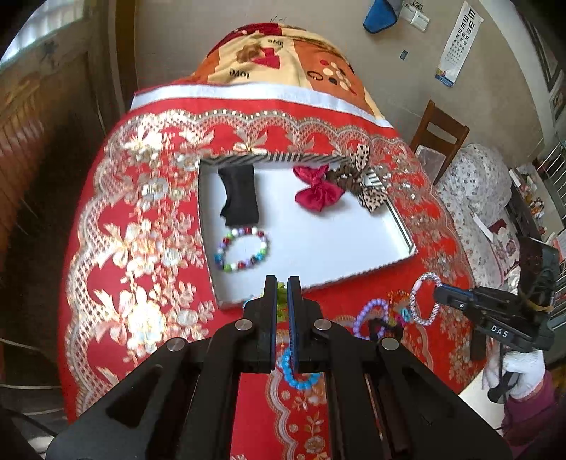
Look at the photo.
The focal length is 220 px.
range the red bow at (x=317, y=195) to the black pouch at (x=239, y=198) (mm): 131
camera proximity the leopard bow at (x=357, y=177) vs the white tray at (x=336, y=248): white tray
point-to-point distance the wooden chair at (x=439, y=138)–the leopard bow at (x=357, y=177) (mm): 924
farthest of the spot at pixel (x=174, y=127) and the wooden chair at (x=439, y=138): wooden chair at (x=439, y=138)
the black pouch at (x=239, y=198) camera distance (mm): 295
